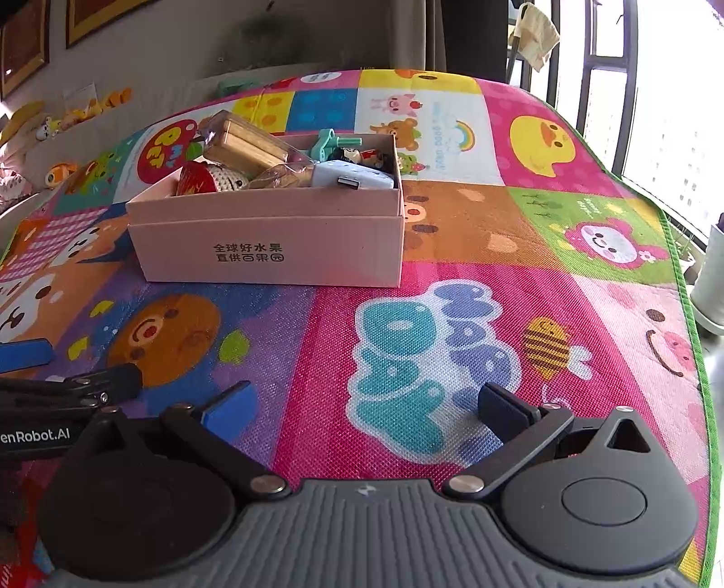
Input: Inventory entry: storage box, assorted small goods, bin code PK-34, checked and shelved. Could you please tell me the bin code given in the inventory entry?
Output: PK-34
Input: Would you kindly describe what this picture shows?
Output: A robot gripper faces a pink box filled with assorted small items, resting on a colourful cartoon-patterned mat near a bright window.
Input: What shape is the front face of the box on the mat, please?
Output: Rectangular
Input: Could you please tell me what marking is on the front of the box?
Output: Dark Chinese characters
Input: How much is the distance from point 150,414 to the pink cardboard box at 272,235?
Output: 12.8 centimeters
